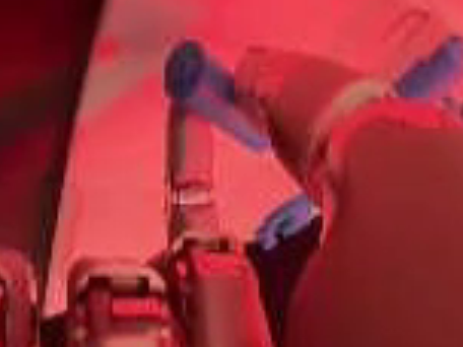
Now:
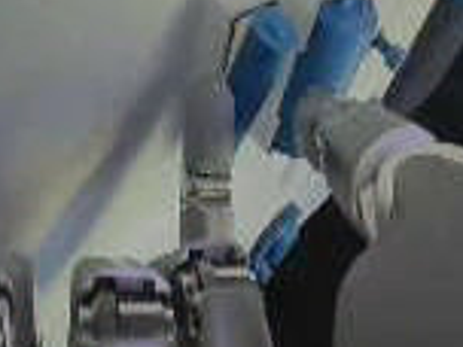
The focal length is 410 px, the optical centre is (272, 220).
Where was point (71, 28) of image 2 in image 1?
out of view
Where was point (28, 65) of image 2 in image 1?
out of view
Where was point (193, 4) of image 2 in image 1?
out of view
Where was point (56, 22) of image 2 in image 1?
out of view
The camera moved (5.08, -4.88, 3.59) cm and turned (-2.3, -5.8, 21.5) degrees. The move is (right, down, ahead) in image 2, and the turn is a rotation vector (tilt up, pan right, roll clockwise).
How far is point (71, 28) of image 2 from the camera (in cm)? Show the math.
Match in image 1: out of view, so can't triangulate
Depth ~ 8.6 cm
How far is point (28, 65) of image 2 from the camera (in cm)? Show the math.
Match in image 1: out of view, so can't triangulate
Depth ~ 8.2 cm
